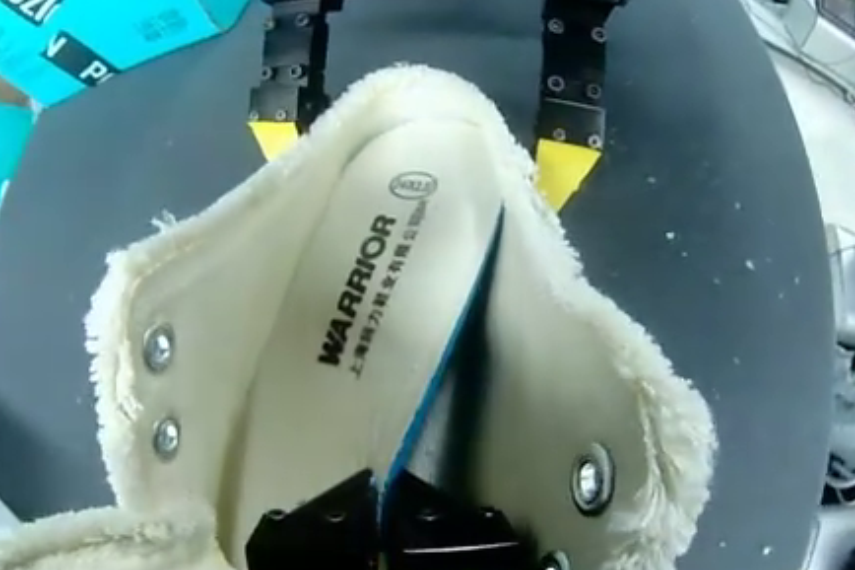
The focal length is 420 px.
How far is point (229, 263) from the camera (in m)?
0.099
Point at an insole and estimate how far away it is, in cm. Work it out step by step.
Position in the image: (389, 271)
Opposite edges: (278, 315), (436, 378)
Size in pixels = √((436 - 278)² + (378 - 315)²) = 170 px
Real size ≈ 5.1 cm
Depth = focal length · real size / size in pixels = 420 · 5.1 / 170 = 12.6 cm
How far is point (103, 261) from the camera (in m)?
0.212
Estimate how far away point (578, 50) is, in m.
0.104
